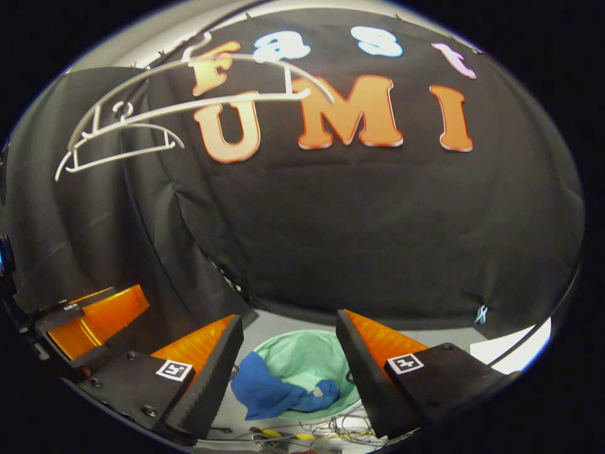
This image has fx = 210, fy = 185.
Range to pixel (280, 374)? Measure in inches. 18.9 inches.
Is it the hamper at pixel (312, 359) or pixel (370, 246) that's farther from the camera? Pixel (370, 246).
Which is the closer of the two, pixel (362, 161) or pixel (290, 217)? Pixel (362, 161).
Checking: how far is pixel (127, 151) from my camera right now? Measure in inches. 18.1 inches.
